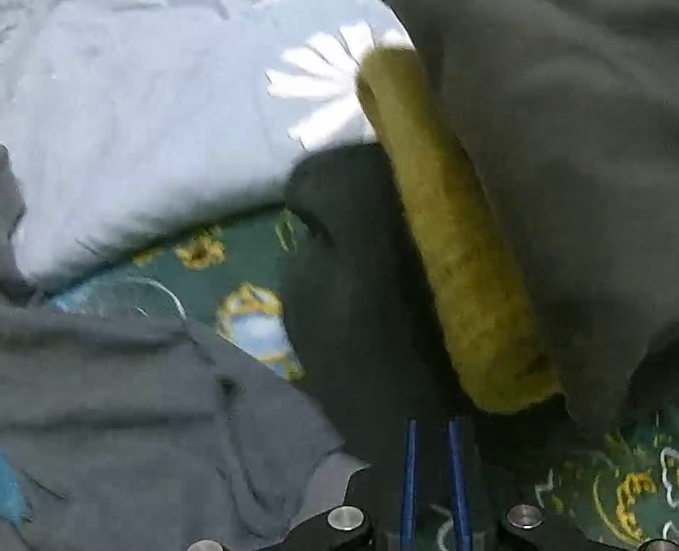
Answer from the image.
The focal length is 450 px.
Can you see the olive knit? Answer in JSON.

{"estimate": true}

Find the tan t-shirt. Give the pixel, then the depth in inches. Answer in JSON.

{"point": null, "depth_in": null}

